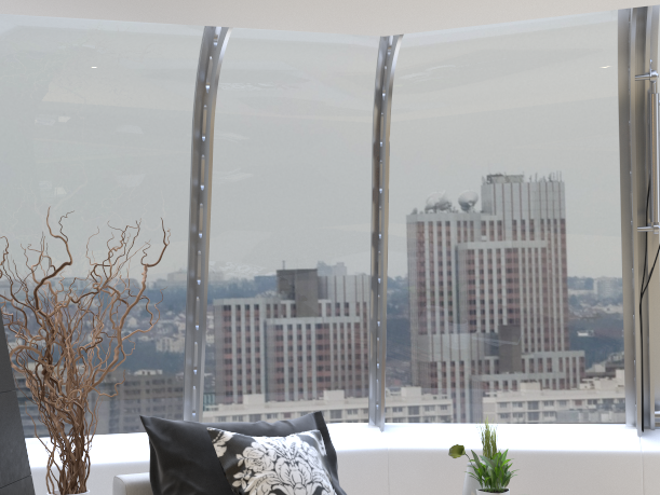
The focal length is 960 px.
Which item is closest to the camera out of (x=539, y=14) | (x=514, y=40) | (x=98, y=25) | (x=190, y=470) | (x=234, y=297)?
(x=190, y=470)

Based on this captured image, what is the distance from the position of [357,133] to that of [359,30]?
135 centimetres

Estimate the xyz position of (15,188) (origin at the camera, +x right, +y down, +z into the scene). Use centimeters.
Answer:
(-187, -35, 565)

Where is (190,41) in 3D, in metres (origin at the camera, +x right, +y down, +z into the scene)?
(-0.81, -1.19, 5.59)

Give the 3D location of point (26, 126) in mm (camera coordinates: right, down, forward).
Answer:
(-1778, -708, 5596)

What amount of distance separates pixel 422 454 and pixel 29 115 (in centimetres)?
318

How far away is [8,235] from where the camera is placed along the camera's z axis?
18.7ft

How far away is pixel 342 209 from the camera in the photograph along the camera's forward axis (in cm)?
628

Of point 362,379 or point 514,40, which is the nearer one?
point 514,40

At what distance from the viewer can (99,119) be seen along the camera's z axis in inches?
225

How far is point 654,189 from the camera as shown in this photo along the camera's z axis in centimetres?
563

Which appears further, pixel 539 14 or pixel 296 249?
pixel 296 249

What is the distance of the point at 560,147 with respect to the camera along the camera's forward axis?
19.7 ft

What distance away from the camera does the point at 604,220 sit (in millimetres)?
6029

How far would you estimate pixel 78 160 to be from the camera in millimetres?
5720

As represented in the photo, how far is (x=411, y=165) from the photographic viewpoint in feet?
20.5

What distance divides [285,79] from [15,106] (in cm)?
161

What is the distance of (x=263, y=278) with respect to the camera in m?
6.22

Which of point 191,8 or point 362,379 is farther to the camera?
point 362,379

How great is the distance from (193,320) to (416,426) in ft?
5.50

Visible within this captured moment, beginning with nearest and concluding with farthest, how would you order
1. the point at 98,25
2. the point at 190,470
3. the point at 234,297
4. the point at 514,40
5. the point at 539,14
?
the point at 190,470
the point at 539,14
the point at 98,25
the point at 514,40
the point at 234,297

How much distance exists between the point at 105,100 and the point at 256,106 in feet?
3.01

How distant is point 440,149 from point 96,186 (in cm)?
217
